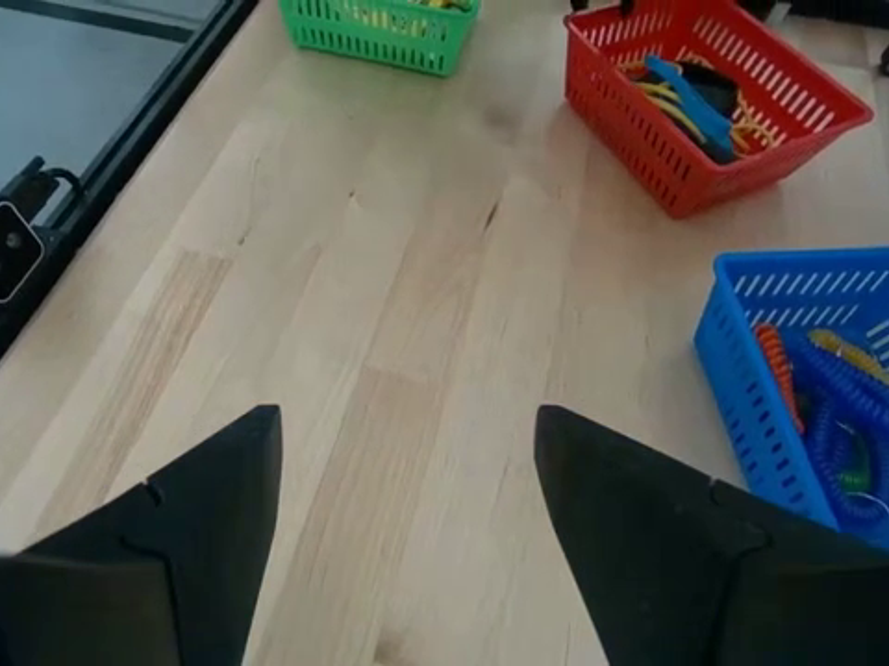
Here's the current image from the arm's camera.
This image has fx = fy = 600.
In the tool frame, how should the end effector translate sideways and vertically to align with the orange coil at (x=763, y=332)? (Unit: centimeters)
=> It's 17.3 centimeters right and 4.1 centimeters down.
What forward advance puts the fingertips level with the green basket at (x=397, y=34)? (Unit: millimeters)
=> 373 millimeters along the approach axis.
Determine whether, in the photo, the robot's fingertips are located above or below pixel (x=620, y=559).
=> In the photo, the robot's fingertips are above pixel (x=620, y=559).
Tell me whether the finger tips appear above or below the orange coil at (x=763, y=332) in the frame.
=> In the frame, the finger tips are below the orange coil at (x=763, y=332).
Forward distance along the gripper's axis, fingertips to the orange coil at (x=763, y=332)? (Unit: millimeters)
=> 159 millimeters more.
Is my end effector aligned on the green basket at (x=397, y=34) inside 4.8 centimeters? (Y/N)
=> N
